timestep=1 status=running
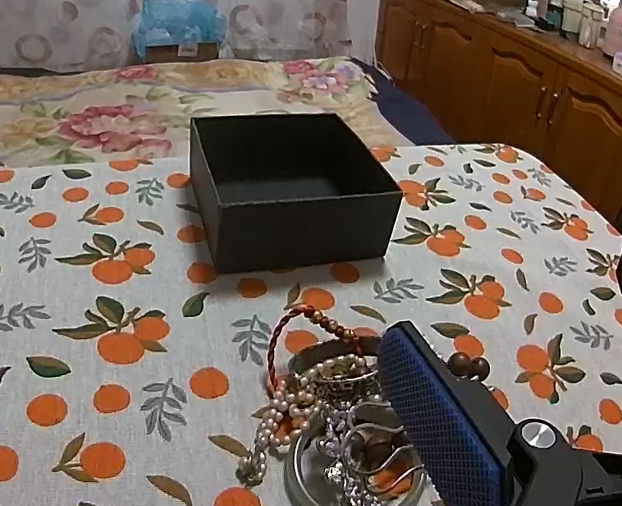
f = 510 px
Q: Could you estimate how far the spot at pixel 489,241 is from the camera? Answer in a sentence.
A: The camera is 412 mm from the spot at pixel 489,241.
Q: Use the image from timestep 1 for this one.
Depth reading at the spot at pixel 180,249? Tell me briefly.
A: Somewhere near 346 mm.
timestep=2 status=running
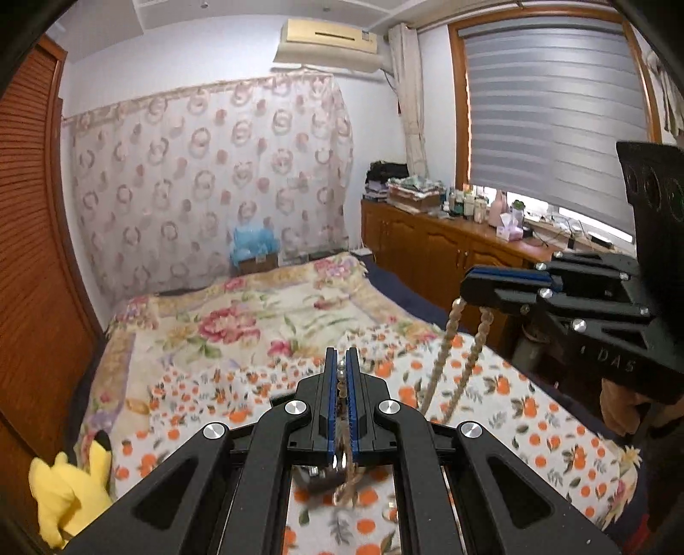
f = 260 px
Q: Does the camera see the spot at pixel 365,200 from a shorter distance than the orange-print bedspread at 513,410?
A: No.
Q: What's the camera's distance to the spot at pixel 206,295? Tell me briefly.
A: Depth: 1220 mm.
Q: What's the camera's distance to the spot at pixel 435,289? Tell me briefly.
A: About 1722 mm.
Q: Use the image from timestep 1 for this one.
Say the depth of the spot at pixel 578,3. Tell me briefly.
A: 1556 mm, roughly.
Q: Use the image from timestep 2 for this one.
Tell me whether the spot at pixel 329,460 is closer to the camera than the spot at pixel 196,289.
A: Yes.
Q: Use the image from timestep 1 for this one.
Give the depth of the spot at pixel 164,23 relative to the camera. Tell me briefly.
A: Maybe 1890 mm.
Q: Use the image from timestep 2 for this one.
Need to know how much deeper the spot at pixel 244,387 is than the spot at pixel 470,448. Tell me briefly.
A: 589 mm, approximately.
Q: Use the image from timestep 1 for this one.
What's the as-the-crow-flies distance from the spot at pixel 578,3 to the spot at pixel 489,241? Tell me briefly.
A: 1699 mm or so.
